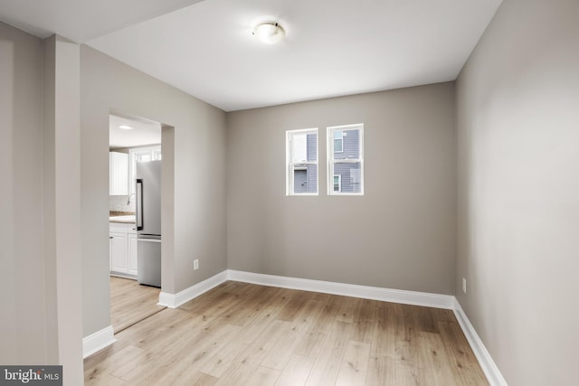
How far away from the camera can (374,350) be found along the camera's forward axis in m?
2.26

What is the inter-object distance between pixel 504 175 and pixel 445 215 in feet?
4.66

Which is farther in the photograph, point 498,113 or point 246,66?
point 246,66

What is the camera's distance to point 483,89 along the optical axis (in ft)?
6.70

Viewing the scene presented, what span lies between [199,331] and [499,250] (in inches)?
106

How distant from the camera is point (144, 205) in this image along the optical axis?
3.76m

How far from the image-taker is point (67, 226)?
1659mm

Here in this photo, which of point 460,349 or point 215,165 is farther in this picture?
point 215,165

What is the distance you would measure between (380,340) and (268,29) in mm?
2866

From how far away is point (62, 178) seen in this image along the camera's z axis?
1647 millimetres

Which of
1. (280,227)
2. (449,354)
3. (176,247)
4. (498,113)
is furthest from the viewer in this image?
(280,227)

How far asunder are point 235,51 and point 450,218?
2.93 meters

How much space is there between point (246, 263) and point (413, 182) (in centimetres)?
267

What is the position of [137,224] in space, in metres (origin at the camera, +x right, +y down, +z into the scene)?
(-2.26, 0.47, 3.82)

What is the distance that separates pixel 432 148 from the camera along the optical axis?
3059 millimetres

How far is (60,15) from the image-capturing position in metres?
1.46

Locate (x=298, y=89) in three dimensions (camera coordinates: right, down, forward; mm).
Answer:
(108, -1302, 3197)

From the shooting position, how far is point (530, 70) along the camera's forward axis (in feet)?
4.51

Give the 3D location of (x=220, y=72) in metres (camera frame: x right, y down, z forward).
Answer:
(-0.74, -1.29, 2.74)

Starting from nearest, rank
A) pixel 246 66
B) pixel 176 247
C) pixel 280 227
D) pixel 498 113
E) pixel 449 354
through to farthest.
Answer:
pixel 498 113, pixel 449 354, pixel 246 66, pixel 176 247, pixel 280 227

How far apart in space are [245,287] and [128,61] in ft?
10.2

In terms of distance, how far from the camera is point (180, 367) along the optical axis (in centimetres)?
203

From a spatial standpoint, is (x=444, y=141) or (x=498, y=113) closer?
(x=498, y=113)
